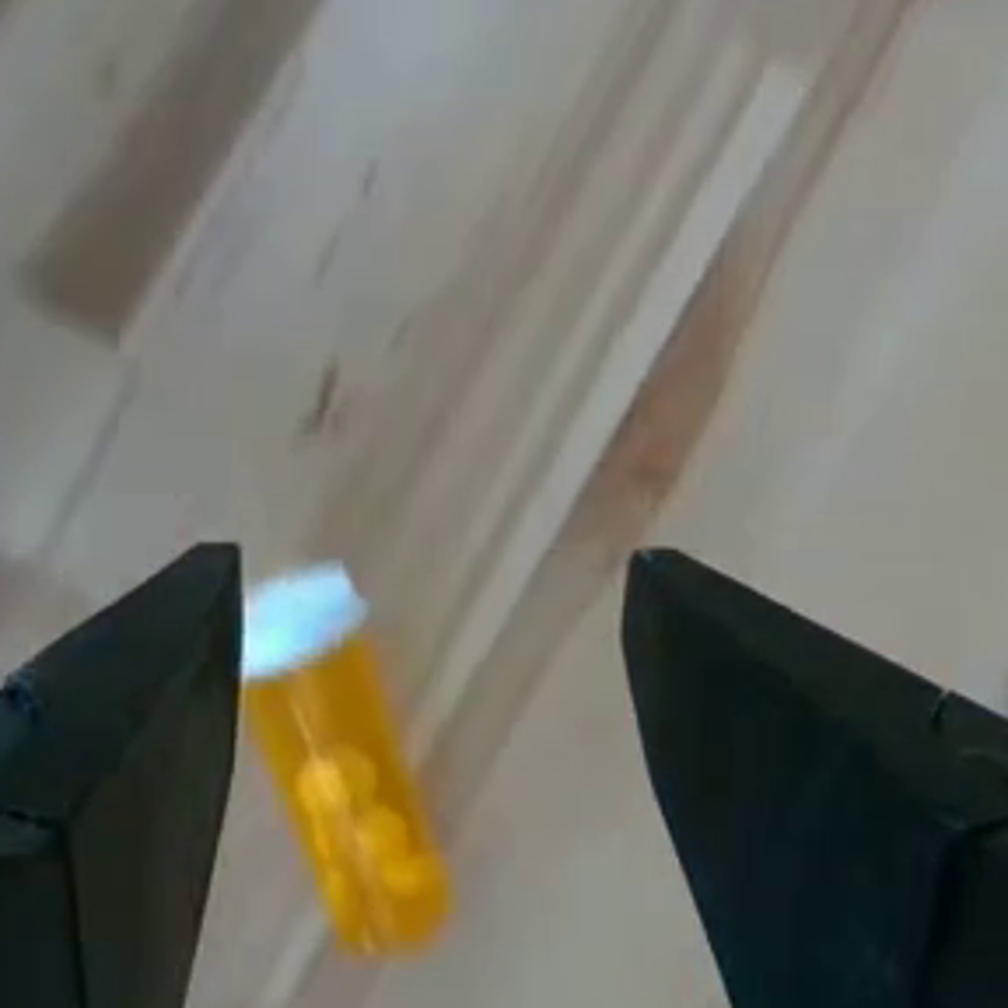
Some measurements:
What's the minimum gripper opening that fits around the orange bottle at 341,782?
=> 23 millimeters
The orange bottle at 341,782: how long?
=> 68 millimeters
